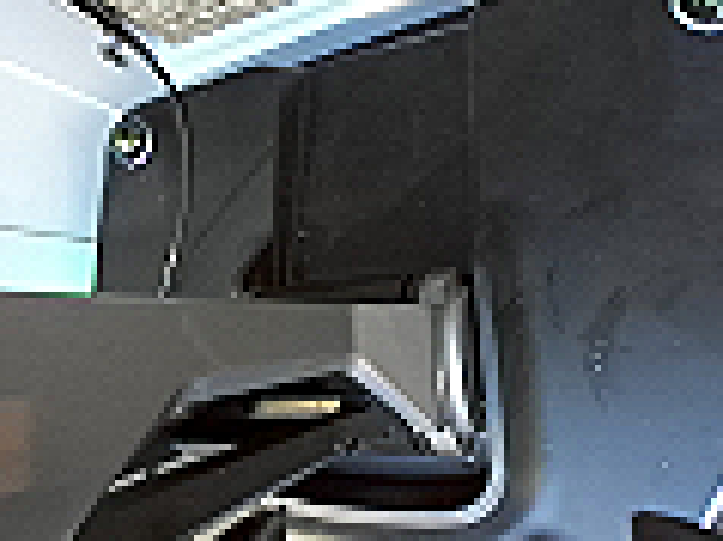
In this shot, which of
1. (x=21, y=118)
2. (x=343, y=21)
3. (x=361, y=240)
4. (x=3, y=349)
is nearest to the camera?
(x=3, y=349)

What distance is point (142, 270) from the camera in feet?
1.85

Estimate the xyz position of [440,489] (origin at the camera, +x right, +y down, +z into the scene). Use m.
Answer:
(0.062, 0.172, 0.413)

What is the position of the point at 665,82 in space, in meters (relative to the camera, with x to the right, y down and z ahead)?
(0.225, -0.139, 0.390)

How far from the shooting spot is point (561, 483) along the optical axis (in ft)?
1.19

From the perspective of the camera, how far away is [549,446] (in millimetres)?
370

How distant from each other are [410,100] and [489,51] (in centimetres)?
9.2

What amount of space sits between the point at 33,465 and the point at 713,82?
0.45 m

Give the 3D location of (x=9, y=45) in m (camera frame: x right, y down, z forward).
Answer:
(-0.398, -0.254, 0.605)

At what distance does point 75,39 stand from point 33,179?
204 mm

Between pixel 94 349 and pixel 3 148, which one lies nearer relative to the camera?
pixel 94 349

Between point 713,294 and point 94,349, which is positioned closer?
point 94,349

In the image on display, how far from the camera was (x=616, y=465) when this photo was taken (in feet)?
1.16

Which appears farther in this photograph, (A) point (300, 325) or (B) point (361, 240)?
(B) point (361, 240)

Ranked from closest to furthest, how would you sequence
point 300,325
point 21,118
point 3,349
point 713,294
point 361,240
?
1. point 3,349
2. point 300,325
3. point 713,294
4. point 361,240
5. point 21,118

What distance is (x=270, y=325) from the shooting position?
0.20 metres

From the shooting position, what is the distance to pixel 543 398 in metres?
0.38

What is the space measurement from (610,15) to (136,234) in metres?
0.49

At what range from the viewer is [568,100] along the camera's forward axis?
1.372 feet

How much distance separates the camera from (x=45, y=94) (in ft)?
2.10

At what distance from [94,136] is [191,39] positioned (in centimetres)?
23.0

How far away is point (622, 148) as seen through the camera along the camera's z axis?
0.39 metres

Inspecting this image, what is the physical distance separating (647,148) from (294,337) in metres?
0.32
